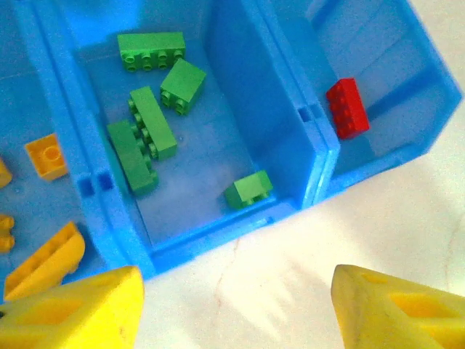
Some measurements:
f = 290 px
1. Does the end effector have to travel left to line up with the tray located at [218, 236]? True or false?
True.
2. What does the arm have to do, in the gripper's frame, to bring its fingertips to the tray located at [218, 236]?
Left: 1.4 cm; down: 7.3 cm; forward: 11.6 cm.
